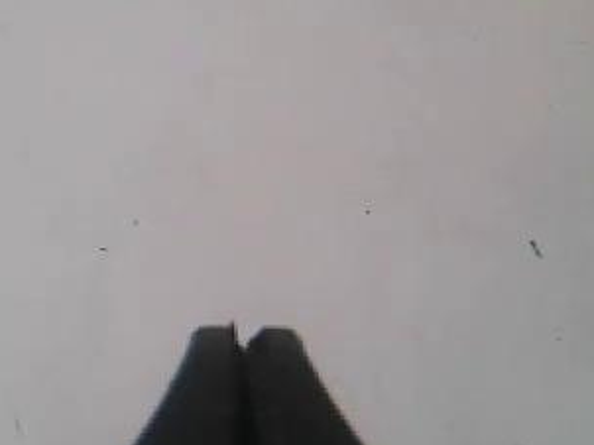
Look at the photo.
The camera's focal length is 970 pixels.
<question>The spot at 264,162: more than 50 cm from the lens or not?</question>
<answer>no</answer>
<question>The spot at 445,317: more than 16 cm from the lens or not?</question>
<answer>yes</answer>
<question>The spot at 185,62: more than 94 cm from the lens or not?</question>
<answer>no</answer>
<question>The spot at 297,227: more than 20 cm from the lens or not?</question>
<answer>yes</answer>
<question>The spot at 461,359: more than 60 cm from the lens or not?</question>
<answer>no</answer>
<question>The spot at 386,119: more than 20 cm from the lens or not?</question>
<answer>yes</answer>
